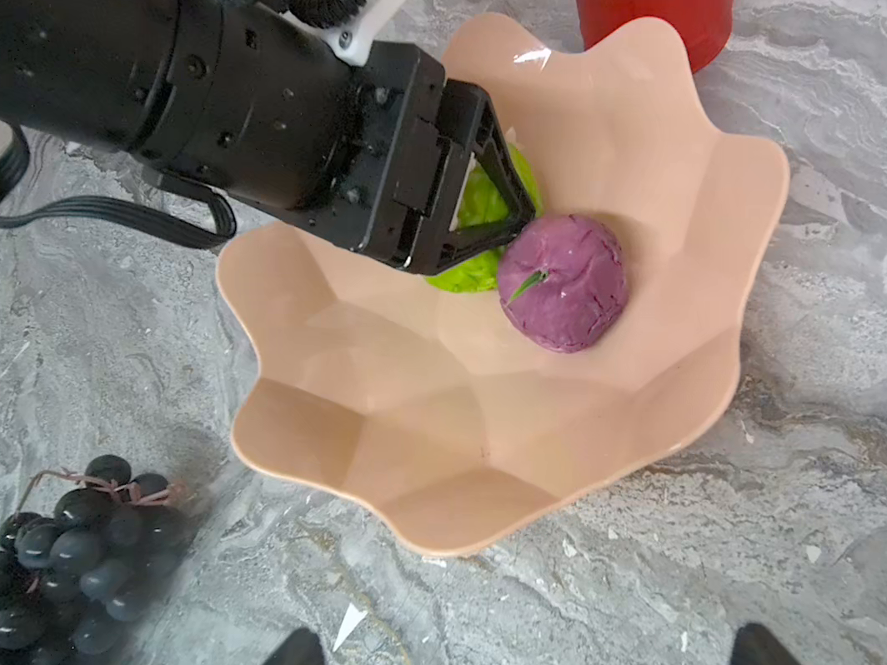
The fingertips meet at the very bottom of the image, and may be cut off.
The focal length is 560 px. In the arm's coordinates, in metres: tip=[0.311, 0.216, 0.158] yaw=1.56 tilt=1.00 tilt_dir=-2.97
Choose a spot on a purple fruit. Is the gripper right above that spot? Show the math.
Purple fruit: pixel (562, 294)
Where the gripper would land: (621, 664)
Offset right in the picture ≈ -0.005 m
Offset up in the picture ≈ 0.125 m
Picture right, in the arm's axes = (cos(yaw), sin(yaw)) = (cos(1.56), sin(1.56)) = (0.011, 1.000)
Picture up, in the arm's axes = (-sin(yaw), cos(yaw)) = (-1.000, 0.011)
Move = offset right × picture right + offset up × picture up = -0.005 × (0.011, 1.000) + 0.125 × (-1.000, 0.011) = (-0.125, -0.004) m
Target = tip + move = (0.311, 0.216) + (-0.125, -0.004) = (0.186, 0.212) m
Distance to move = √((-0.125)² + (-0.004)²) = 0.125 m
Lined up (within 0.02 m)? 0.125 ≥ 0.02, so no
